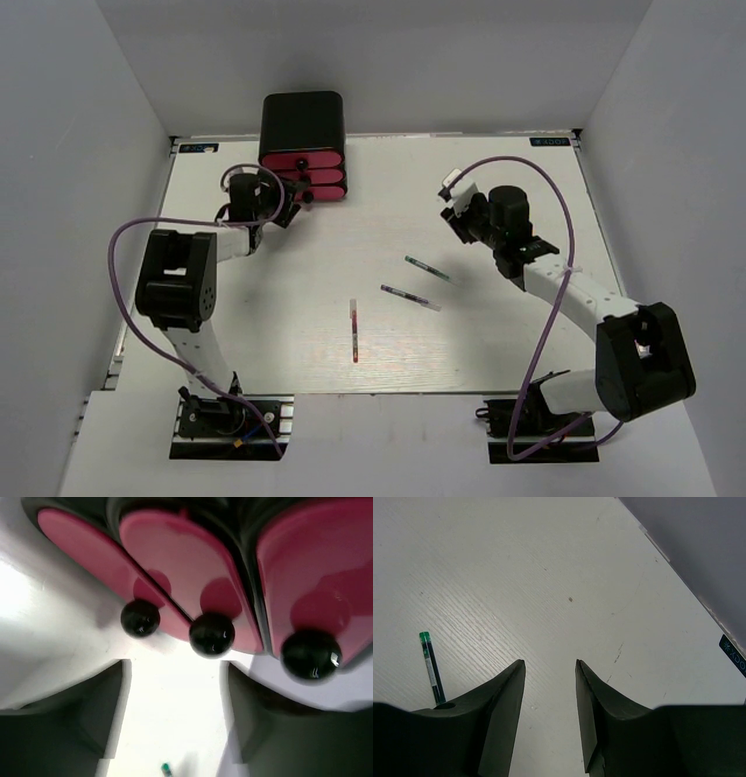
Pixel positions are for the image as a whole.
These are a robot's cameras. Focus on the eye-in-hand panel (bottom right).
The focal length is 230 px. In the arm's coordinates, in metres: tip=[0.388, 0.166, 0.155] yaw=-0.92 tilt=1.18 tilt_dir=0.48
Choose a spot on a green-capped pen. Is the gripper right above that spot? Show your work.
Green-capped pen: pixel (431, 665)
Where the gripper would land: (508, 681)
Error right in the picture: about -0.084 m
Error up in the picture: about 0.012 m
Picture right, in the arm's axes = (cos(yaw), sin(yaw)) = (cos(-0.92), sin(-0.92)) = (0.606, -0.796)
Picture up, in the arm's axes = (-sin(yaw), cos(yaw)) = (0.796, 0.606)
Move = error right * picture right + error up * picture up = -0.084 * (0.606, -0.796) + 0.012 * (0.796, 0.606) = (-0.041, 0.074) m
Target = tip + move = (0.388, 0.166) + (-0.041, 0.074) = (0.347, 0.240) m
Distance to move = sqrt((-0.041)^2 + 0.074^2) = 0.085 m
Lined up (within 0.02 m)? 0.085 >= 0.02, so no
